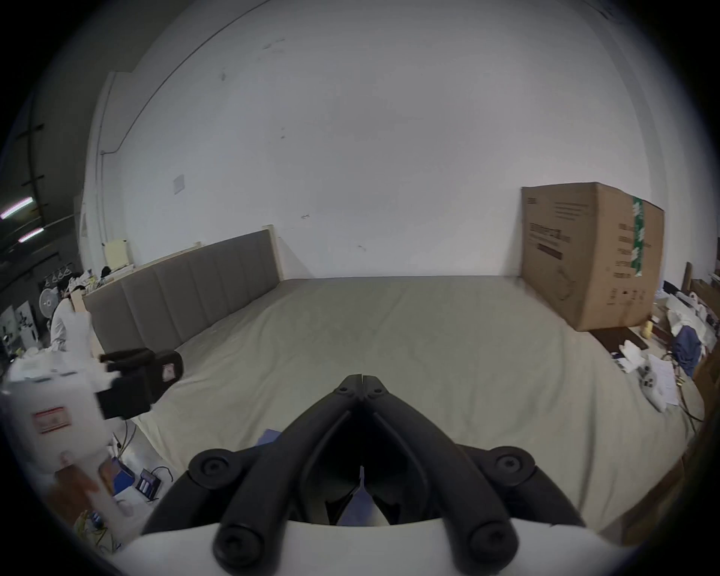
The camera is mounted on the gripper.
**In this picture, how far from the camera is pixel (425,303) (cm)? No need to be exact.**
82cm

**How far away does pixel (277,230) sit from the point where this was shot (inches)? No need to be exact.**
52in

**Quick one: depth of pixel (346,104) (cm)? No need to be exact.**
91cm

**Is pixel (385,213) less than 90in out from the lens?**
yes

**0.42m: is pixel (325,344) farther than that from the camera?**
yes

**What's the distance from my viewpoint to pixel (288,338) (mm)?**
682mm

